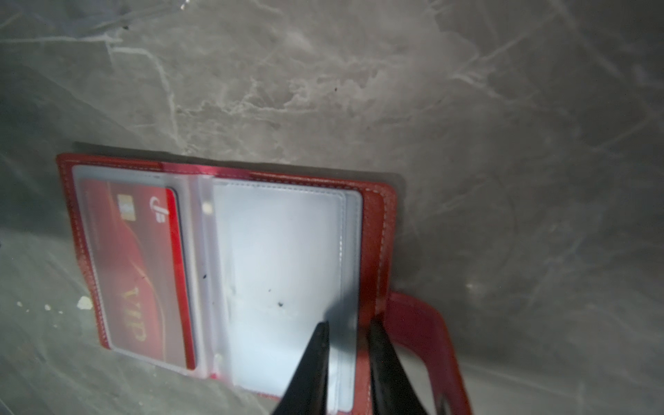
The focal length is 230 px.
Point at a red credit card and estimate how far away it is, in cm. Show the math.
Position in the image: (132, 227)
Edges: (127, 183), (147, 356)
Apparent size = √((147 - 127)² + (356 - 183)²) = 174 px
True size ≈ 9.0 cm
Distance from the camera = focal length · true size / apparent size = 230 · 9.0 / 174 = 11.9 cm
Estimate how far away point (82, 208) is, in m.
0.12
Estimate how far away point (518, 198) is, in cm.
7.7
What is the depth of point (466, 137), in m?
0.08
